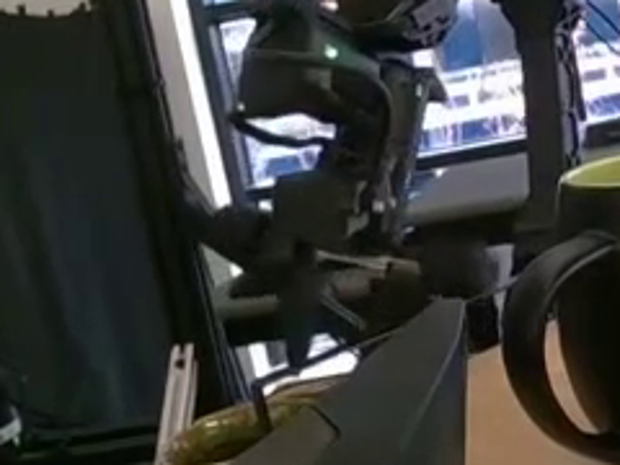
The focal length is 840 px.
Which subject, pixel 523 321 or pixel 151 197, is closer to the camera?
pixel 523 321

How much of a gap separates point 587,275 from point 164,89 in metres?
0.595

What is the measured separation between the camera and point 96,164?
343.0 centimetres

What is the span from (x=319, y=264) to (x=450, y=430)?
459mm

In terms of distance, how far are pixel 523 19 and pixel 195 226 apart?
360mm

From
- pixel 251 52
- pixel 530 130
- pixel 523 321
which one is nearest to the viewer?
pixel 523 321

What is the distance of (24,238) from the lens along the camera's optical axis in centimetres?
321.4

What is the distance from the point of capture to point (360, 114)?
52.0 centimetres

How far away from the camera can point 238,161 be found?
374.2 centimetres

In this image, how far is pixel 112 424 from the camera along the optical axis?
0.983 metres

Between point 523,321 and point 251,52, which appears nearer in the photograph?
point 523,321

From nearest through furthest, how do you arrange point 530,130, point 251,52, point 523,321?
point 523,321, point 251,52, point 530,130

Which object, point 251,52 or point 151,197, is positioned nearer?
point 251,52

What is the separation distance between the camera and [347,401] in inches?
2.95

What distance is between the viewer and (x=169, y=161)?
0.798 metres

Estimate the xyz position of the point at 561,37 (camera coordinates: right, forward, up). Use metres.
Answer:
(0.227, 0.726, 0.177)

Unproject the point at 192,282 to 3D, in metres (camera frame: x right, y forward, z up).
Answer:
(-0.103, 0.830, -0.046)

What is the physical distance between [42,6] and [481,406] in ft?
11.720

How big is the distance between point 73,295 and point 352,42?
2.896 meters

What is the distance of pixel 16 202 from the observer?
10.580 ft

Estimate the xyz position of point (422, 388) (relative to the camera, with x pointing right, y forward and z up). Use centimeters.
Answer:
(1.0, 7.7, -1.4)

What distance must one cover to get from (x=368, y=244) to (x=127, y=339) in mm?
2929

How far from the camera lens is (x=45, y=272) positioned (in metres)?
3.226
